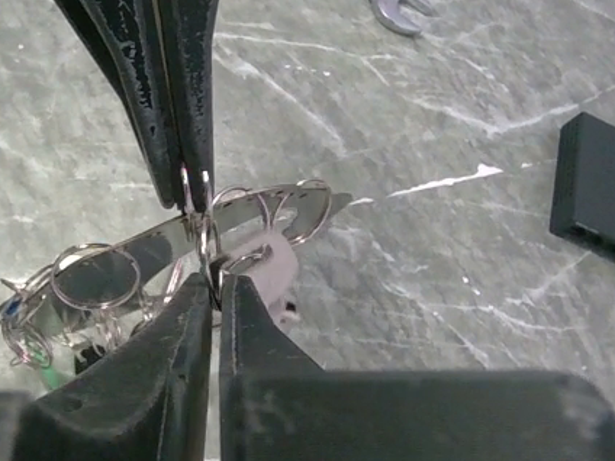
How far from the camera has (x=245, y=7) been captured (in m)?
0.455

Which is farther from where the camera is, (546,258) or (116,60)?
(546,258)

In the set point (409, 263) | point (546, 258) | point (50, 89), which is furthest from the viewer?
point (546, 258)

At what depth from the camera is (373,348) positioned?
0.389 metres

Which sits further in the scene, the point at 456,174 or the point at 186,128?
the point at 456,174

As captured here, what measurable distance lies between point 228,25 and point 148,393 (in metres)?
0.404

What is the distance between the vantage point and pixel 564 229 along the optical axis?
467mm

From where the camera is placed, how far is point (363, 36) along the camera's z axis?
484mm

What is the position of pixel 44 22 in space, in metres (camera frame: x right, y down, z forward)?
(-0.173, -0.137, 0.393)

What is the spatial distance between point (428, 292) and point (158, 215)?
180 mm

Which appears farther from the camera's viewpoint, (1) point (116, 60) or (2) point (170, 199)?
(2) point (170, 199)

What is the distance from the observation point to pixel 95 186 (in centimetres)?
36.4

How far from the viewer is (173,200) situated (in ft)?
0.474

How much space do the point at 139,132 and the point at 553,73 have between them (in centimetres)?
48.8

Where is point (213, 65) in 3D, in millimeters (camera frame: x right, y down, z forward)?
(-65, -114, 427)

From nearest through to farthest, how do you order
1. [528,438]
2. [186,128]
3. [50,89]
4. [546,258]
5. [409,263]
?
[528,438]
[186,128]
[50,89]
[409,263]
[546,258]

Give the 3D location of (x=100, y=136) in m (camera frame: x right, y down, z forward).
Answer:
(-0.128, -0.058, 0.377)

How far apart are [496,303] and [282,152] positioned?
0.174m

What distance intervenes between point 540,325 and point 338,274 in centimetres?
14.6

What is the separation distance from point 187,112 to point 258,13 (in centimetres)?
35.6

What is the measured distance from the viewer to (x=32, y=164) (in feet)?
1.164

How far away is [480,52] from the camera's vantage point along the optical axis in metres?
0.521

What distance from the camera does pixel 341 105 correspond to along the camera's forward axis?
1.482 feet
